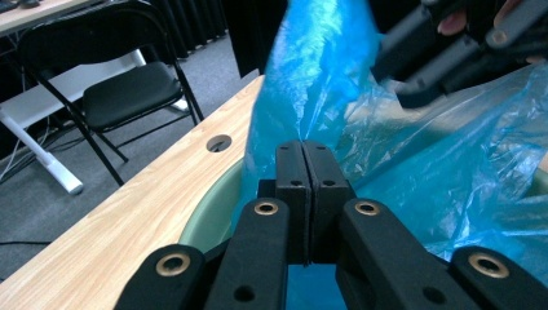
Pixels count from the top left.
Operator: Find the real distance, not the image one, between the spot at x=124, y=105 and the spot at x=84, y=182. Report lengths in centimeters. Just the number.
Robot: 66.2
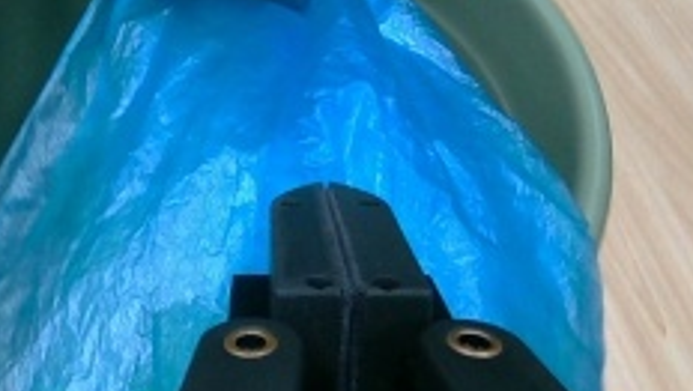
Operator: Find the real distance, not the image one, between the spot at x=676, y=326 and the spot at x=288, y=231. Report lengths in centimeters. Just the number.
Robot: 34.7
